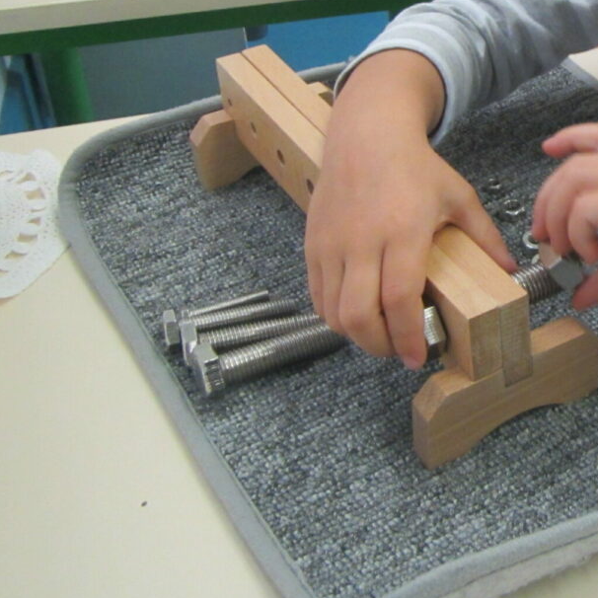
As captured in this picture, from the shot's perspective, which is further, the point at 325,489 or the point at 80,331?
the point at 80,331

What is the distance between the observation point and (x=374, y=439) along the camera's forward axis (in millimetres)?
458

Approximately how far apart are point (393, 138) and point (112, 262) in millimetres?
217

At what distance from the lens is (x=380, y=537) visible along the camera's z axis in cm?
40

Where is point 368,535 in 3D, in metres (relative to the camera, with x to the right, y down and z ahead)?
(0.03, 0.11, 0.41)

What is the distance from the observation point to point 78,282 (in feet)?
1.96

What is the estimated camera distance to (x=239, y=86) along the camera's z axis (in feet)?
2.10

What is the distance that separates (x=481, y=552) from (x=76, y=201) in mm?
421

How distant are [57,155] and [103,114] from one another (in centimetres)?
105

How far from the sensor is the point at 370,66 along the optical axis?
2.03 ft

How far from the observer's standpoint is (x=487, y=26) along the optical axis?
2.18 ft

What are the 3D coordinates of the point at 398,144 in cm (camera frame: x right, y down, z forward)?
(6, -10, 53)

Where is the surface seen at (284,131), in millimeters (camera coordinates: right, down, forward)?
(-10, -114, 587)

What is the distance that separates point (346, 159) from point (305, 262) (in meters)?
0.09

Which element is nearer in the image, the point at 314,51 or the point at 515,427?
the point at 515,427

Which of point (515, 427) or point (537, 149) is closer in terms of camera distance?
point (515, 427)

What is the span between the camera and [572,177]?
1.52ft

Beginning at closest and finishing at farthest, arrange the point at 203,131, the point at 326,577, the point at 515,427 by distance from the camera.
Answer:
the point at 326,577
the point at 515,427
the point at 203,131

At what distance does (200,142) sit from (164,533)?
33cm

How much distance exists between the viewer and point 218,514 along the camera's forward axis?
437 mm

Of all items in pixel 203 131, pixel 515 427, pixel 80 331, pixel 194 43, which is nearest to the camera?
pixel 515 427

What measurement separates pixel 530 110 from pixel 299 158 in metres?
0.24

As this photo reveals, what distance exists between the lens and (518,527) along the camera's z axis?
1.32ft
